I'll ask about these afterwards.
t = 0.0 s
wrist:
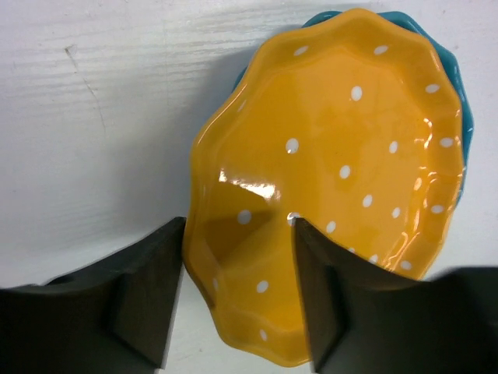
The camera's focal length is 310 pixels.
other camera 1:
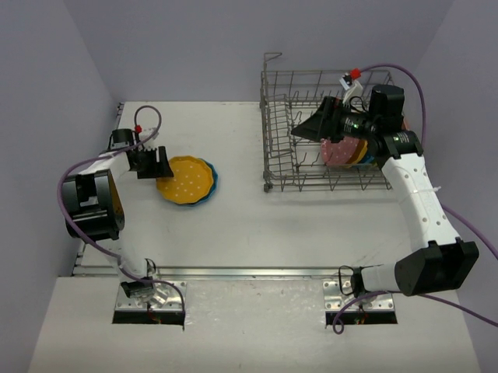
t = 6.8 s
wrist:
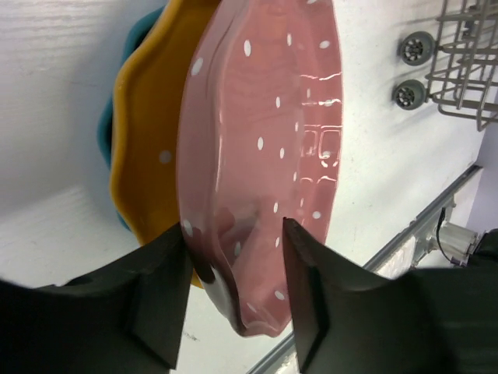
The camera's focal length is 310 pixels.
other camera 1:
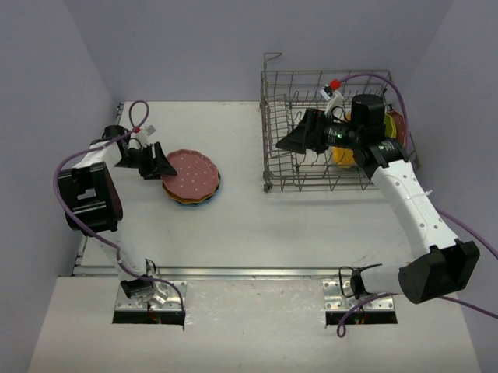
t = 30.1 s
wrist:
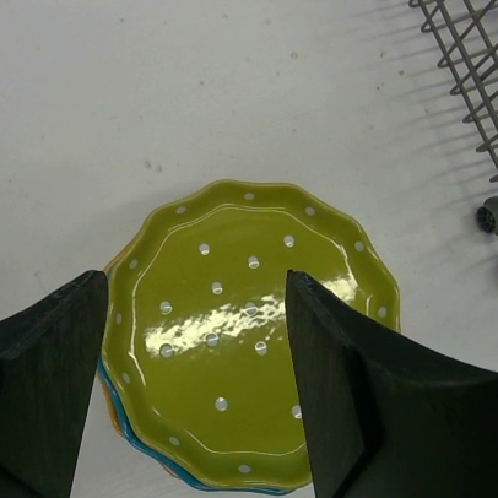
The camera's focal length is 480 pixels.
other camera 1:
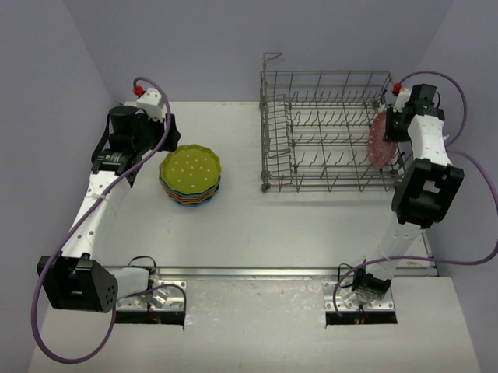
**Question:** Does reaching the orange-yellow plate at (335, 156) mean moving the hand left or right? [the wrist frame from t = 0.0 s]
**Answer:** Right

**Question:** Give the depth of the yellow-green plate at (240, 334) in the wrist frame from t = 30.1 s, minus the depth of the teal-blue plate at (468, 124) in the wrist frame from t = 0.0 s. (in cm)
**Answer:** 11.1 centimeters

